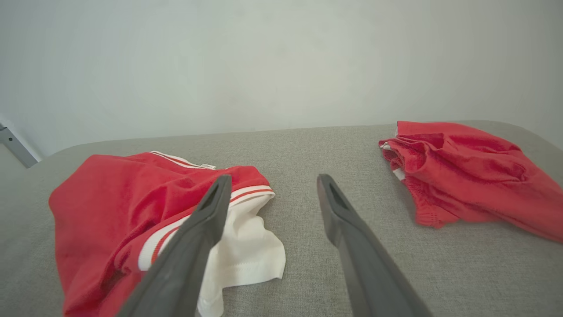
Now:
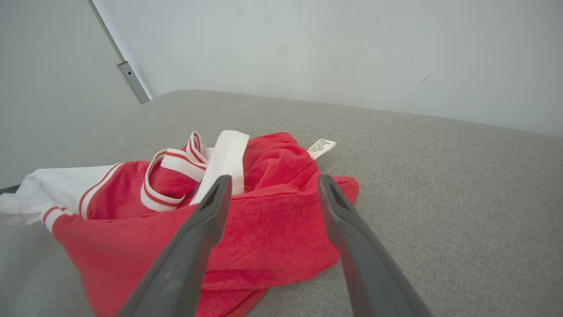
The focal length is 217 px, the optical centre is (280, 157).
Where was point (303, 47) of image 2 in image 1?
[194, 90]
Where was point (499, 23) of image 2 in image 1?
[325, 57]
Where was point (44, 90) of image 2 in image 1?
out of view
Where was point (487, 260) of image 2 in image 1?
[317, 209]
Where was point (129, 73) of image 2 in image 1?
[10, 139]
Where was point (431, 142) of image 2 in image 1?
[290, 145]
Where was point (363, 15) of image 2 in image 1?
[235, 61]
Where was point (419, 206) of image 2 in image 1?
[277, 188]
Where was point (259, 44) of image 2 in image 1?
[153, 92]
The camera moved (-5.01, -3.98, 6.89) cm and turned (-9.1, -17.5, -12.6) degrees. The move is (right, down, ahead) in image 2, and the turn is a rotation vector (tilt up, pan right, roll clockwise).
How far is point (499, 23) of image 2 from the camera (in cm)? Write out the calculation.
Match in image 1: (325, 57)
Lens distortion: too large to triangulate
Depth ~ 30.3 cm
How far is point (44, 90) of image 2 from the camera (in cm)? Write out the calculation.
Match in image 1: out of view, so can't triangulate
Depth ~ 67.3 cm
